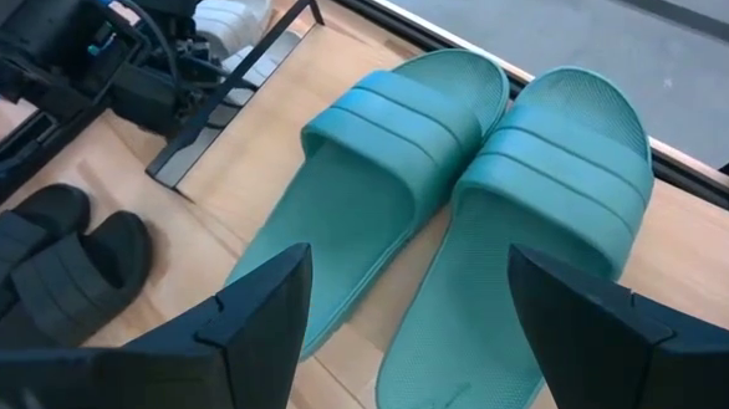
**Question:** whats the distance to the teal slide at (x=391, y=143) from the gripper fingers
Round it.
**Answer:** Approximately 14 centimetres

